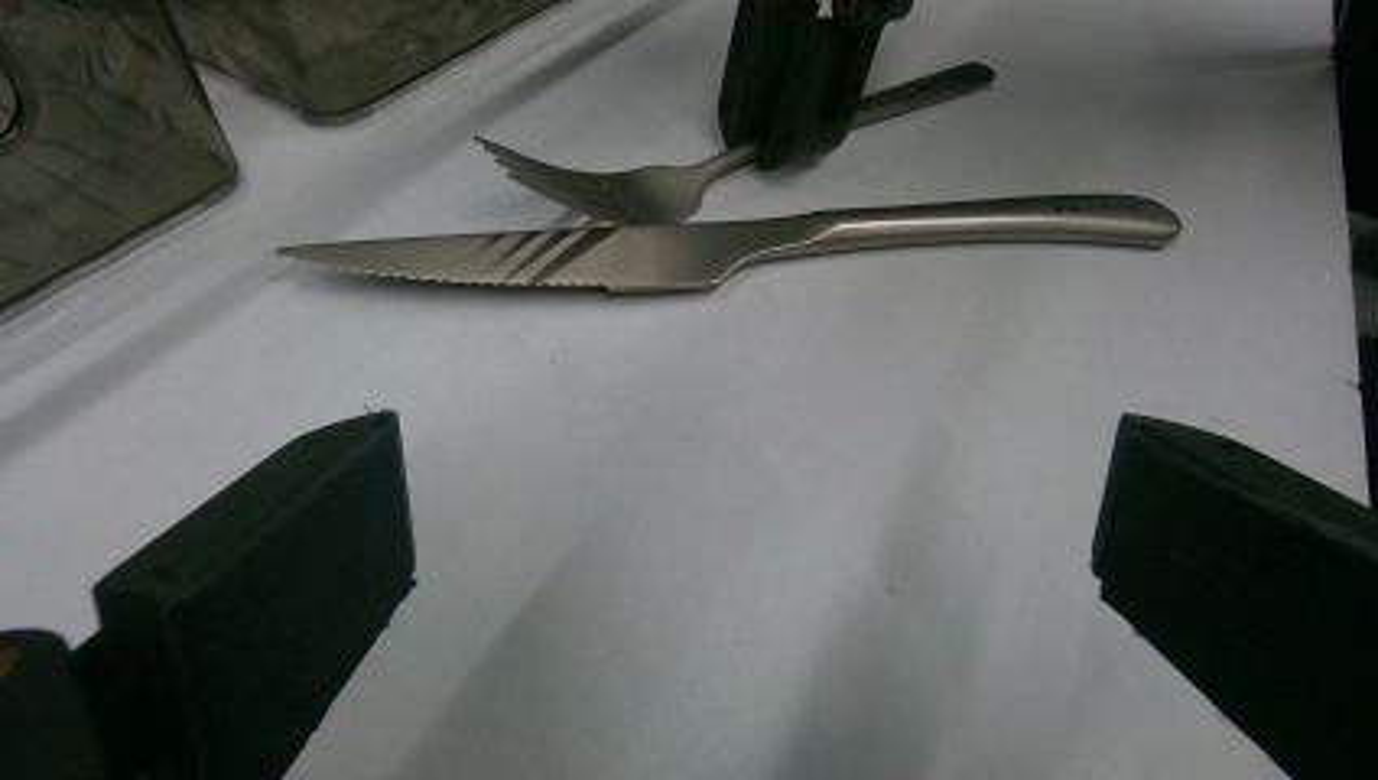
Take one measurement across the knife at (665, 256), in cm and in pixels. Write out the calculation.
True size ≈ 21.6 cm
Edge pixels: (373, 275), (1178, 223)
Size in the image = √((1178 − 373)² + (275 − 223)²) = 807 px
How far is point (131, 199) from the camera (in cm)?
15.5
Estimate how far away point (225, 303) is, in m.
0.154
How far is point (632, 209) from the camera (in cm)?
18.1
